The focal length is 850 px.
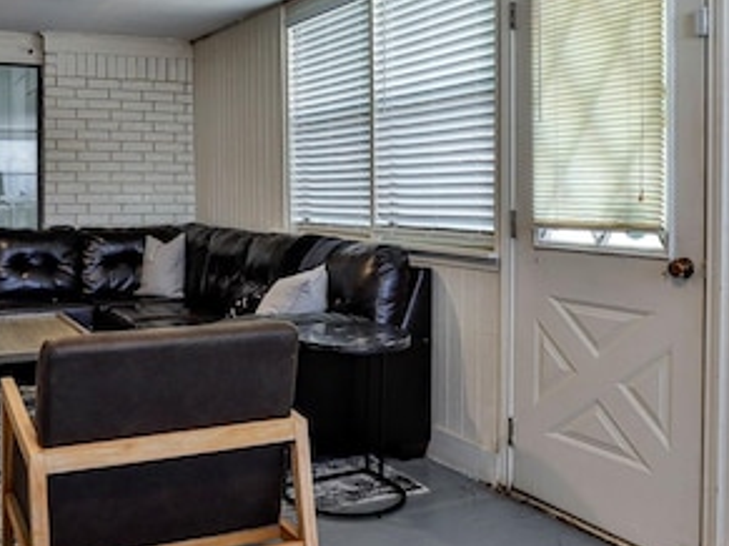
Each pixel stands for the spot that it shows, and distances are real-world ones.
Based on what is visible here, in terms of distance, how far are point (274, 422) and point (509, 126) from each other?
5.37 feet

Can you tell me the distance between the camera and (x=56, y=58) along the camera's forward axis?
5.92 metres

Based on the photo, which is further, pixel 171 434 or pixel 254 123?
pixel 254 123

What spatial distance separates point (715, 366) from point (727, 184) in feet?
1.76

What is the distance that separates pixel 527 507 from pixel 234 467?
56.8 inches

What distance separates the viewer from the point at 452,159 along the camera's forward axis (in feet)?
12.3

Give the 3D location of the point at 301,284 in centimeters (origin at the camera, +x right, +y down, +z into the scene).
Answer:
(-29, 4, 383)

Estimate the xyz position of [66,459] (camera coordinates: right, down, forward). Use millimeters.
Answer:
(-719, 447, 2017)

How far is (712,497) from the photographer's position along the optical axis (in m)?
2.72

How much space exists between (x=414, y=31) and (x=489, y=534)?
2196mm

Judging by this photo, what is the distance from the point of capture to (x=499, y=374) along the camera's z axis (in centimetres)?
350

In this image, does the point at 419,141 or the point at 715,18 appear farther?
the point at 419,141

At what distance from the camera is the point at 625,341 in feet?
9.72

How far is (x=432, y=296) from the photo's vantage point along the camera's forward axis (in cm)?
382

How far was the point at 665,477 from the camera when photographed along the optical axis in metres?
2.87

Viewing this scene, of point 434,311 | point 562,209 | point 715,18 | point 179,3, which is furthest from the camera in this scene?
point 179,3

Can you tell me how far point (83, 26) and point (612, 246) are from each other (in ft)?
13.8

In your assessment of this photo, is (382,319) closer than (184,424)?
No

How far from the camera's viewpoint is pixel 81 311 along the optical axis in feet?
16.2

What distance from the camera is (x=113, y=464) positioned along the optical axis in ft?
6.84

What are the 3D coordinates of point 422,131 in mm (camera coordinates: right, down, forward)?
(256, -657, 3923)

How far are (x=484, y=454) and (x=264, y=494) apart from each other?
1.41 meters

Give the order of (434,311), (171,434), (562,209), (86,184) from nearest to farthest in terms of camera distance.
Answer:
(171,434) < (562,209) < (434,311) < (86,184)
